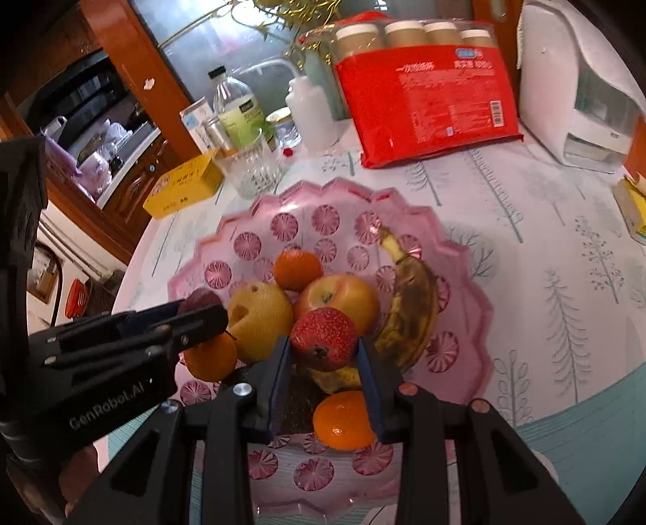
Operator: Depth check: which is nearer the camera, the spot at pixel (x=428, y=352) or the spot at pixel (x=137, y=253)?
Robot: the spot at pixel (x=428, y=352)
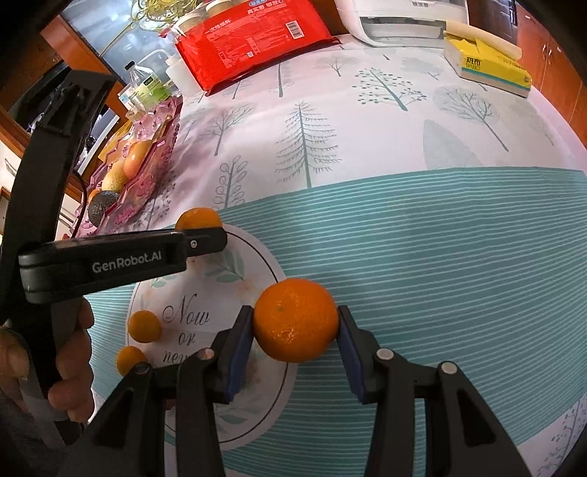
Operator: Depth check: which is nearer the camera, the spot at pixel (x=394, y=414) or the spot at pixel (x=304, y=440)?
Robot: the spot at pixel (x=394, y=414)
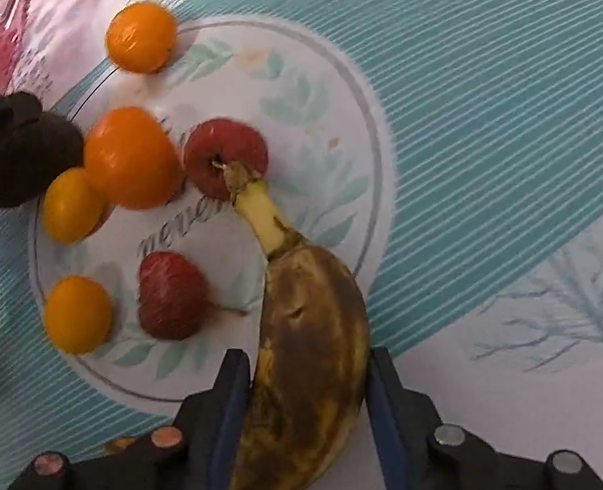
Operator: Depth check: which is nearer the camera, the spot at pixel (x=188, y=486) or the spot at pixel (x=529, y=130)?
Robot: the spot at pixel (x=188, y=486)
